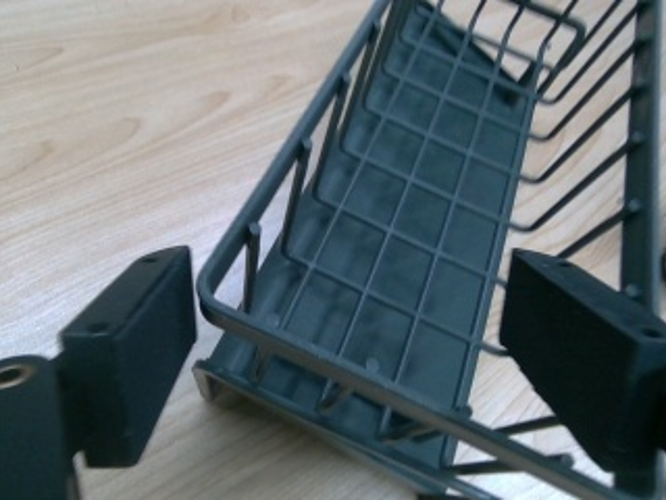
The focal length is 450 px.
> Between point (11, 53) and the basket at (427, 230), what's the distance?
about 23.3 centimetres
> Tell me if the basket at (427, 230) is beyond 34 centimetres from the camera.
no
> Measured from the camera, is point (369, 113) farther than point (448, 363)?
yes
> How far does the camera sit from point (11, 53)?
about 22.7 centimetres
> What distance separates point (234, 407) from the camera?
about 17.3 centimetres
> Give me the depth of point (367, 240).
about 19.5 centimetres
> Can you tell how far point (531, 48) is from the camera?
about 32.3 centimetres
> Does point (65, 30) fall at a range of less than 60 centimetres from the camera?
yes
